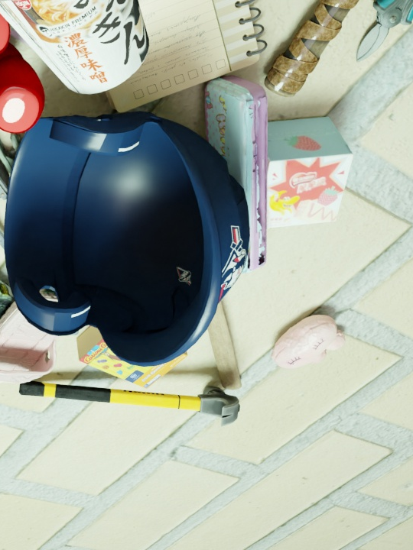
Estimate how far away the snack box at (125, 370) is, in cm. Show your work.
Opposite edges: (77, 337), (176, 365)
True size across the view ≈ 14.4 cm
Apparent size = √((176 - 77)² + (365 - 337)²) = 103 px
Focal length ≈ 700 px
Distance = focal length × true size / apparent size = 700 × 14.4 / 103 = 97.9 cm
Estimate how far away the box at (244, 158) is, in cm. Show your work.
Opposite edges: (238, 77), (249, 269)
True size across the view ≈ 20.7 cm
Apparent size = √((249 - 238)² + (269 - 77)²) = 192 px
Distance = focal length × true size / apparent size = 700 × 20.7 / 192 = 75.5 cm
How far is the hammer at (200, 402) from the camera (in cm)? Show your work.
Opposite edges: (22, 383), (238, 415)
True size across the view ≈ 31.8 cm
Apparent size = √((238 - 22)² + (415 - 383)²) = 218 px
Distance = focal length × true size / apparent size = 700 × 31.8 / 218 = 102.1 cm
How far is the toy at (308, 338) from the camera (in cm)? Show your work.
Opposite edges: (274, 362), (335, 321)
True size across the view ≈ 10.8 cm
Apparent size = √((335 - 274)² + (362 - 321)²) = 73 px
Distance = focal length × true size / apparent size = 700 × 10.8 / 73 = 103.6 cm
